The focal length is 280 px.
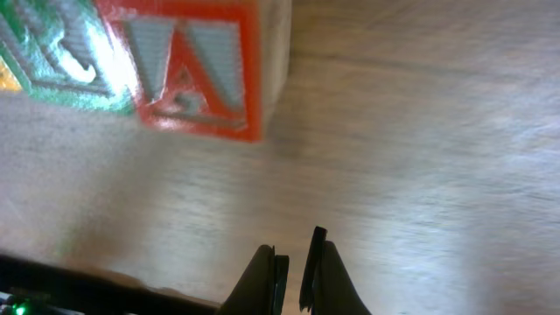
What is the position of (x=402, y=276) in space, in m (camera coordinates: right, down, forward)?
(0.068, 0.065, 0.153)

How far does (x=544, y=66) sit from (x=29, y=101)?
0.180m

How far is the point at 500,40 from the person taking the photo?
0.224 feet

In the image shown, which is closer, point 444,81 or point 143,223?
point 444,81

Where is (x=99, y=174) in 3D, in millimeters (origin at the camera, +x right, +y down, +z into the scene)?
(-93, 9, 147)

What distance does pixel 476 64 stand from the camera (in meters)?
0.073

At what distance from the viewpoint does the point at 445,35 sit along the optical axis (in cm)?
7.0

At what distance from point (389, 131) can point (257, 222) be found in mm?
83

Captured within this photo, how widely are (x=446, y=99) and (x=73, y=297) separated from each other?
35.3 cm

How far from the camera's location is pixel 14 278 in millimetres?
288

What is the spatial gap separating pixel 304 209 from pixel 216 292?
147mm

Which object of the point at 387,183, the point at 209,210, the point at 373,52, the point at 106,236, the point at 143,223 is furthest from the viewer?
the point at 106,236

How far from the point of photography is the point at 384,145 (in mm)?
97

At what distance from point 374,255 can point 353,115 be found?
0.286 feet

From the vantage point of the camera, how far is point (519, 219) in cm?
10.6

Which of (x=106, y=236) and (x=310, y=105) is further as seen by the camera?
(x=106, y=236)

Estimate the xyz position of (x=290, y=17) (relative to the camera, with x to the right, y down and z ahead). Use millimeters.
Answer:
(3, -36, 73)

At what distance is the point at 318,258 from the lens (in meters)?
0.078

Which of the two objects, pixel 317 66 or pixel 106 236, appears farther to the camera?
pixel 106 236

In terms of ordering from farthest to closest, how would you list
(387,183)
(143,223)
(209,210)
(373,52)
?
(143,223)
(209,210)
(387,183)
(373,52)

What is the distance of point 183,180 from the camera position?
0.135 meters

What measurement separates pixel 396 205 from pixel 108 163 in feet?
0.443

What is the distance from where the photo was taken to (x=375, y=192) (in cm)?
11.3
